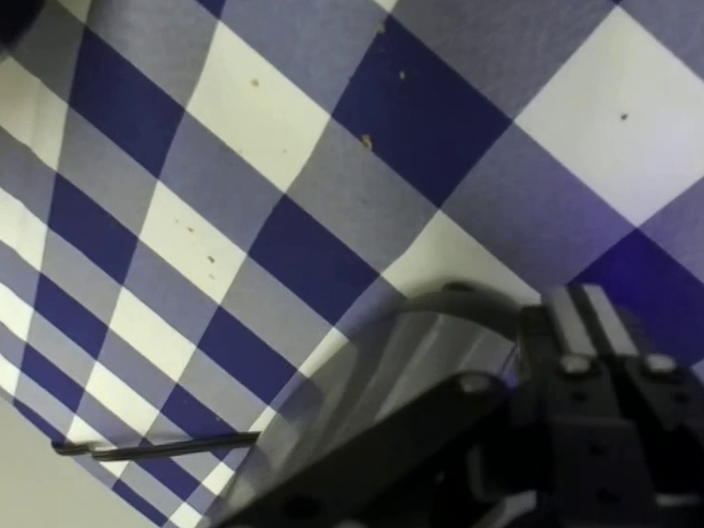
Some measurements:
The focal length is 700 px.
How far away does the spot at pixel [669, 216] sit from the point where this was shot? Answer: 7.2 in
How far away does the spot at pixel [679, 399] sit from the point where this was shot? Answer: 4.5 in
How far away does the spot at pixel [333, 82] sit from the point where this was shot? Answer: 8.5 in
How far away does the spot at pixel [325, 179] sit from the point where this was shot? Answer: 9.6 in
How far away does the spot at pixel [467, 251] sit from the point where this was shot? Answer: 8.9 in
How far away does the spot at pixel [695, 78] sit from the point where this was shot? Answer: 6.2 in
